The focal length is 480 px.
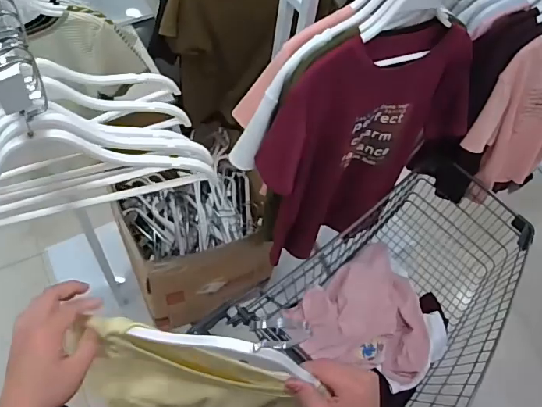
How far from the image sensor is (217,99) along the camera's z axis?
1.379 metres

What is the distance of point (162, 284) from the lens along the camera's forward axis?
1.233 m

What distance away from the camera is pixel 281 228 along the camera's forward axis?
101.1 cm

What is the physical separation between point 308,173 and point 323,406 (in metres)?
0.466

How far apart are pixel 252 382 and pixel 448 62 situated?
644mm

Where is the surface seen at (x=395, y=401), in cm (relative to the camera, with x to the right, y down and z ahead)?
(36.1, 53.0, 120.6)

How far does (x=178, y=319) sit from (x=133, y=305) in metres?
0.225

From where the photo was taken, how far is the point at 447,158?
46.78 inches

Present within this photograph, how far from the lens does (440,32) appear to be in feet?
2.438

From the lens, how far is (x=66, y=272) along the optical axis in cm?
159.0

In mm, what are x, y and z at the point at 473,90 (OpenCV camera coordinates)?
(414, -218, 885)

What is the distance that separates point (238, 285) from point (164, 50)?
75.9 centimetres

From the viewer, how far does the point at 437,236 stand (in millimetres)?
1424

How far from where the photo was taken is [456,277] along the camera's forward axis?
139.1 centimetres

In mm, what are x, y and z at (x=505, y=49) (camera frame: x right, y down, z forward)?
(467, -283, 815)

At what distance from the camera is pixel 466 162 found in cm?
117.5
